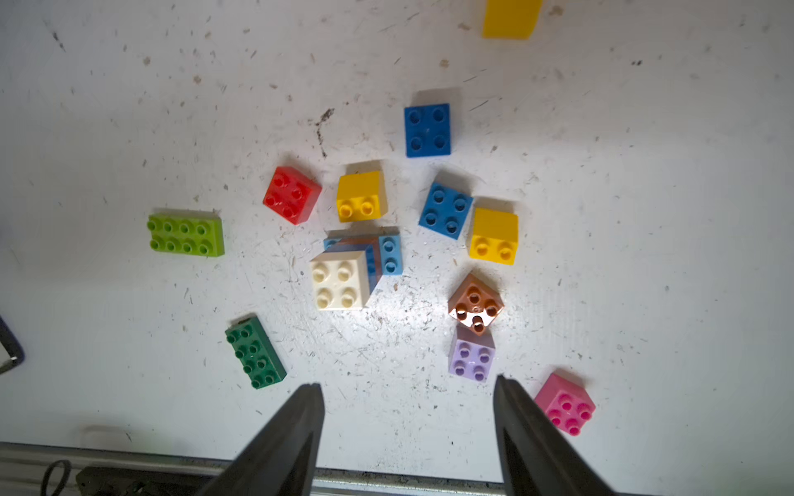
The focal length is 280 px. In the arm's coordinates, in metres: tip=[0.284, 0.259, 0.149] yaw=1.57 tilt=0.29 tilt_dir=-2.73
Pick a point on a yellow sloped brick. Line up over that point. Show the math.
Yellow sloped brick: pixel (360, 197)
Where the gripper would land: (425, 271)
Gap right in the image ≈ -0.046 m
Gap up in the image ≈ 0.059 m
Image right, in the arm's axes = (cos(yaw), sin(yaw)) = (cos(1.57), sin(1.57)) = (0.001, 1.000)
Image up, in the arm's axes = (-sin(yaw), cos(yaw)) = (-1.000, 0.001)
Move = gap right × image right + gap up × image up = -0.046 × (0.001, 1.000) + 0.059 × (-1.000, 0.001) = (-0.059, -0.046) m
New position = tip + move = (0.284, 0.259) + (-0.059, -0.046) = (0.225, 0.213) m
Distance to move = √((-0.059)² + (-0.046)²) = 0.075 m
Already lined up (within 0.02 m)? 0.075 ≥ 0.02, so no
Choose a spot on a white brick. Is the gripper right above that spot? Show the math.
White brick: pixel (338, 280)
Where the gripper would land: (425, 271)
Gap right in the image ≈ -0.050 m
Gap up in the image ≈ 0.014 m (measured parallel to the ground, though from here the point appears below the landing spot)
Image right, in the arm's axes = (cos(yaw), sin(yaw)) = (cos(1.57), sin(1.57)) = (0.001, 1.000)
Image up, in the arm's axes = (-sin(yaw), cos(yaw)) = (-1.000, 0.001)
Move = gap right × image right + gap up × image up = -0.050 × (0.001, 1.000) + 0.014 × (-1.000, 0.001) = (-0.014, -0.050) m
New position = tip + move = (0.284, 0.259) + (-0.014, -0.050) = (0.270, 0.209) m
Distance to move = √((-0.014)² + (-0.050)²) = 0.052 m
Lined up (within 0.02 m)? 0.052 ≥ 0.02, so no
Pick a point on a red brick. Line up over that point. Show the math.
Red brick: pixel (291, 195)
Where the gripper would land: (425, 271)
Gap right in the image ≈ -0.102 m
Gap up in the image ≈ 0.059 m
Image right, in the arm's axes = (cos(yaw), sin(yaw)) = (cos(1.57), sin(1.57)) = (0.001, 1.000)
Image up, in the arm's axes = (-sin(yaw), cos(yaw)) = (-1.000, 0.001)
Move = gap right × image right + gap up × image up = -0.102 × (0.001, 1.000) + 0.059 × (-1.000, 0.001) = (-0.059, -0.102) m
New position = tip + move = (0.284, 0.259) + (-0.059, -0.102) = (0.225, 0.157) m
Distance to move = √((-0.059)² + (-0.102)²) = 0.118 m
Already lined up (within 0.02 m)? 0.118 ≥ 0.02, so no
